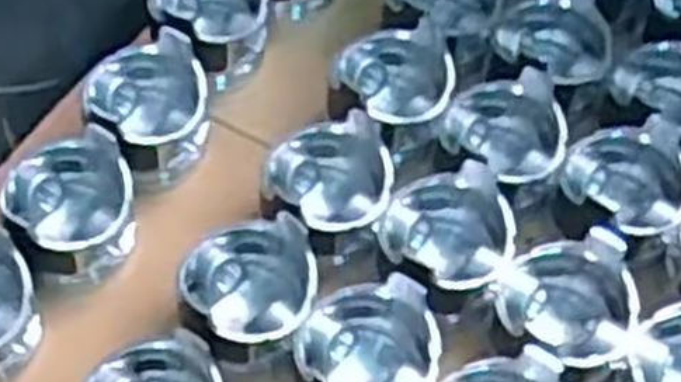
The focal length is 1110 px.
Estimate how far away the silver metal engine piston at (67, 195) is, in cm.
74.7
